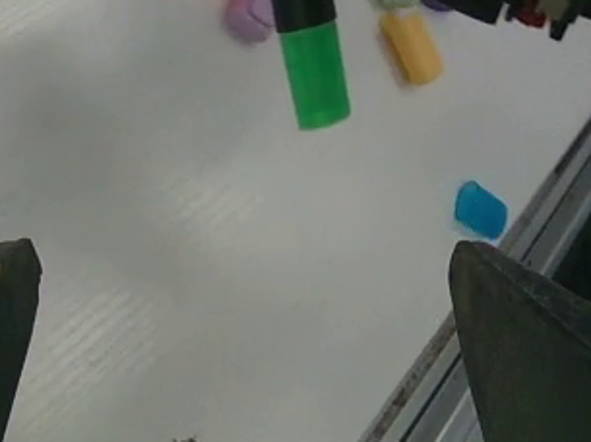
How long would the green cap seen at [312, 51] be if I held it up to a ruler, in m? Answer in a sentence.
The estimated length of the green cap seen at [312, 51] is 0.030 m.

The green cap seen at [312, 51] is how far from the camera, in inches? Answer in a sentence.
The estimated depth of the green cap seen at [312, 51] from the camera is 8.9 in.

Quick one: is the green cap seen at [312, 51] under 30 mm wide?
yes

